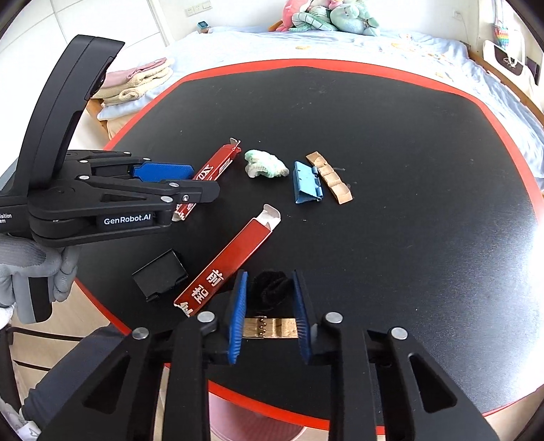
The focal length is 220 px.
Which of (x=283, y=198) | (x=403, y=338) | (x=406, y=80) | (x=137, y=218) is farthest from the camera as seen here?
(x=406, y=80)

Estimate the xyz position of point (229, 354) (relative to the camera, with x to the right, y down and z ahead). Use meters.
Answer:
(-0.015, 0.047, 0.065)

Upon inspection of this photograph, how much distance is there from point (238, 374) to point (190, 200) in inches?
4.66

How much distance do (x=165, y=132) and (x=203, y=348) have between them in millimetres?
306

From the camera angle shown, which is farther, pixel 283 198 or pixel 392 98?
pixel 392 98

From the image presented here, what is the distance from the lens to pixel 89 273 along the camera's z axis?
0.533 ft

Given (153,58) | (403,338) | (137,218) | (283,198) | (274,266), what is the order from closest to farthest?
(403,338), (137,218), (274,266), (283,198), (153,58)

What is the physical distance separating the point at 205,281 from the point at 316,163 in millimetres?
127

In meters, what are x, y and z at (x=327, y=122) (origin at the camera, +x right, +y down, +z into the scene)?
(0.061, -0.108, 0.217)

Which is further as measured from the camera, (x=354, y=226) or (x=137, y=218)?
(x=354, y=226)

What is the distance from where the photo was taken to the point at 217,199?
181 millimetres

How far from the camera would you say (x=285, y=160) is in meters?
0.19

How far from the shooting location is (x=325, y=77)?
29.1 cm

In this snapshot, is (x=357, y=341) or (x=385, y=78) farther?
(x=385, y=78)

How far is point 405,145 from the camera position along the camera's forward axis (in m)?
0.18

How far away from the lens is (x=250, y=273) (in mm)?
140

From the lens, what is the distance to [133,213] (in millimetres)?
92

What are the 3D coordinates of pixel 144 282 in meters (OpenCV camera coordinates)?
(-0.092, 0.045, 0.135)

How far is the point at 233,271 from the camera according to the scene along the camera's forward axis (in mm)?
128

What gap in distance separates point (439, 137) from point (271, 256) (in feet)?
0.75

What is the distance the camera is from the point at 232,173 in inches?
7.67

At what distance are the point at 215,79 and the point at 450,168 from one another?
0.43 metres

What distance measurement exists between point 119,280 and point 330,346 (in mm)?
179
